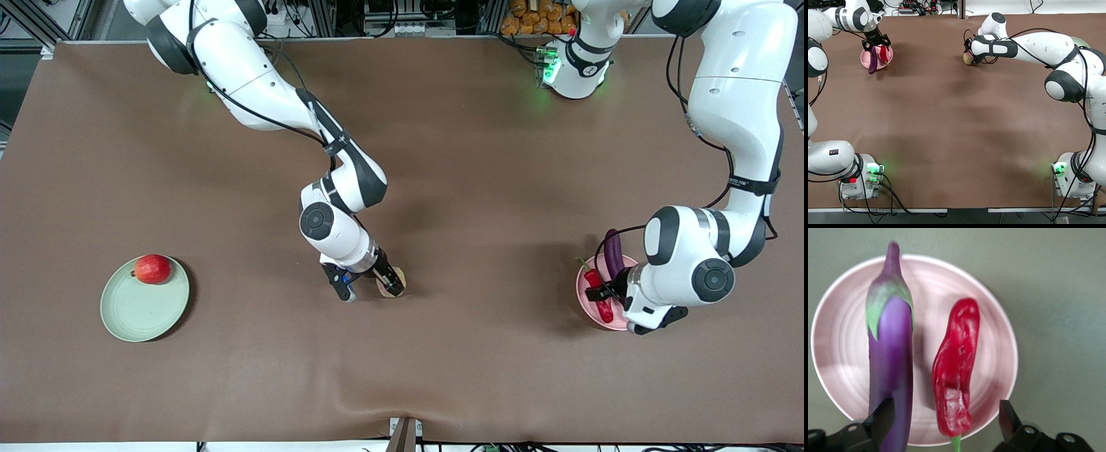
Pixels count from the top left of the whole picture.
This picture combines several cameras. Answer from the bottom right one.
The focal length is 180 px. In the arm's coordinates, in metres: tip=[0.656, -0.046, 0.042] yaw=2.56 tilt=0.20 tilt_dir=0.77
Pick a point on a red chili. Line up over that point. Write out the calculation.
Red chili: at (957, 363)
Spot straight below the gripper: (948, 406)
Error right in the picture: about 0.009 m
Error up in the picture: about 0.042 m
Picture right, in the arm's axes = (cos(yaw), sin(yaw)) = (cos(2.56), sin(2.56)) = (-0.836, 0.549)
Picture up, in the arm's axes = (-sin(yaw), cos(yaw)) = (-0.549, -0.836)
Move = error right * picture right + error up * picture up = 0.009 * (-0.836, 0.549) + 0.042 * (-0.549, -0.836) = (-0.031, -0.030) m
Target = tip + move = (0.656, -0.046) + (-0.031, -0.030) = (0.625, -0.076) m
Length of the move = sqrt((-0.031)^2 + (-0.030)^2) = 0.043 m
Already lined up (within 0.02 m)? 0.043 >= 0.02, so no
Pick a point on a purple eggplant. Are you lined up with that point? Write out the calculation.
Purple eggplant: at (889, 354)
Spot straight below the gripper: (948, 406)
Error right in the picture: about -0.040 m
Error up in the picture: about 0.060 m
Picture right, in the arm's axes = (cos(yaw), sin(yaw)) = (cos(2.56), sin(2.56)) = (-0.836, 0.549)
Picture up, in the arm's axes = (-sin(yaw), cos(yaw)) = (-0.549, -0.836)
Move = error right * picture right + error up * picture up = -0.040 * (-0.836, 0.549) + 0.060 * (-0.549, -0.836) = (0.000, -0.072) m
Target = tip + move = (0.656, -0.046) + (0.000, -0.072) = (0.656, -0.118) m
Length of the move = sqrt(0.000^2 + (-0.072)^2) = 0.072 m
Lined up (within 0.02 m)? 0.072 >= 0.02, so no
